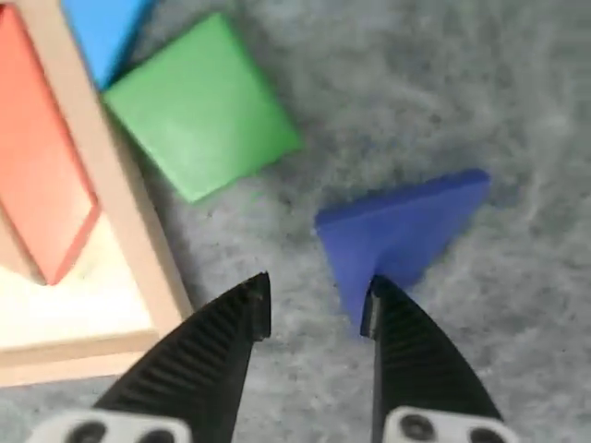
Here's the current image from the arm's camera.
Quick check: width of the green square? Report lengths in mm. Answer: About 36mm.
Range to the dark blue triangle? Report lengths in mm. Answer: 119mm from the camera.
